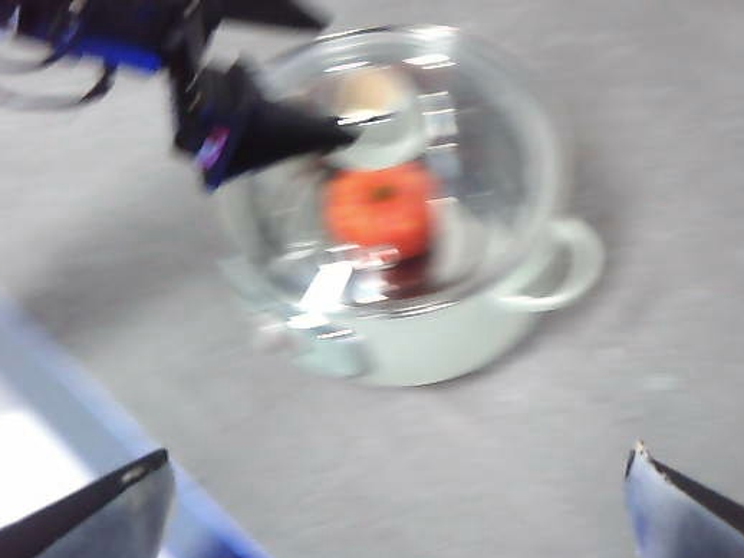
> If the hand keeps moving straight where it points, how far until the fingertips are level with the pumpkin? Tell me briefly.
Approximately 345 mm.
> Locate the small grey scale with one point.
The camera can't see the small grey scale from here.
